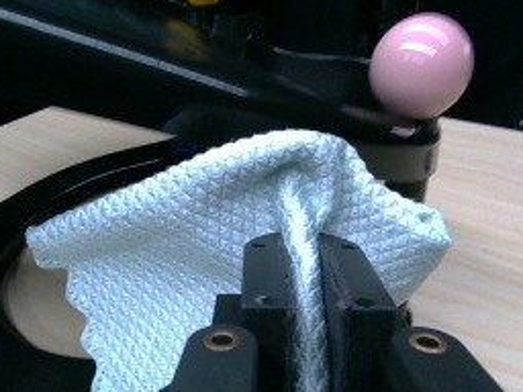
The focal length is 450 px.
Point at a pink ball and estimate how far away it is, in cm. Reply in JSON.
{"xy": [421, 62], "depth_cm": 19.4}
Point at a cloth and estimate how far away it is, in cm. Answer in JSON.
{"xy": [148, 243], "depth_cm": 9.7}
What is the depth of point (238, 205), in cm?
9.5
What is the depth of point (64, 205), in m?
0.33
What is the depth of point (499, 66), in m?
1.27
